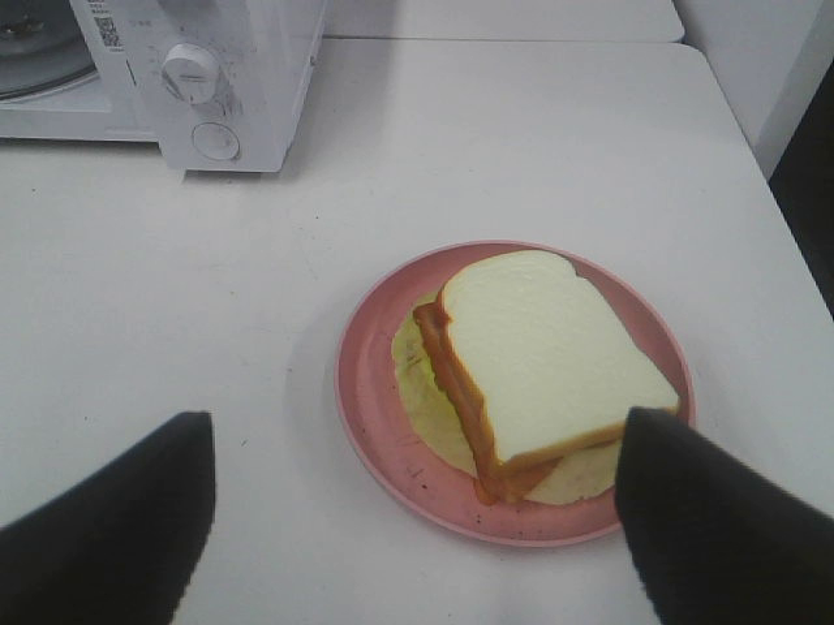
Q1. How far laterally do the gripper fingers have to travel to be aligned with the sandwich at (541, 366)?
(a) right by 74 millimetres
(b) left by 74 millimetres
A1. (a) right by 74 millimetres

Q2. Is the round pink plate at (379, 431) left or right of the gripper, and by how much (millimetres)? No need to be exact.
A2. Left by 17 millimetres.

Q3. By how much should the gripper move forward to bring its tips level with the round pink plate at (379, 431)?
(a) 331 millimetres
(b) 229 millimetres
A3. (b) 229 millimetres

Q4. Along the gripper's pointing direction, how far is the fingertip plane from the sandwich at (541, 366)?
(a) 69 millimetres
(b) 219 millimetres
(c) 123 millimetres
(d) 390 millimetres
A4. (b) 219 millimetres

